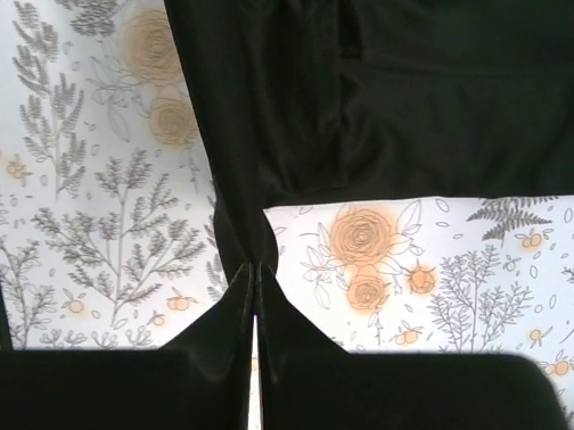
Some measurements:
Operator: How far away does point 362,6 sit from the point where this was shot? No need to be exact.
Robot: approx. 248 millimetres
Operator: Is point 501,321 at a shallower depth than the black cloth seen at 407,50? Return a boolean.
Robot: false
Operator: Report the depth value at point 311,110. No need to be exact.
Robot: approx. 258 millimetres
Operator: What depth does the camera see point 550,240 at? No need to be exact.
Robot: approx. 322 millimetres
Operator: What's the z-distance of point 521,23 from the camera? No need to be exact.
Robot: approx. 269 millimetres
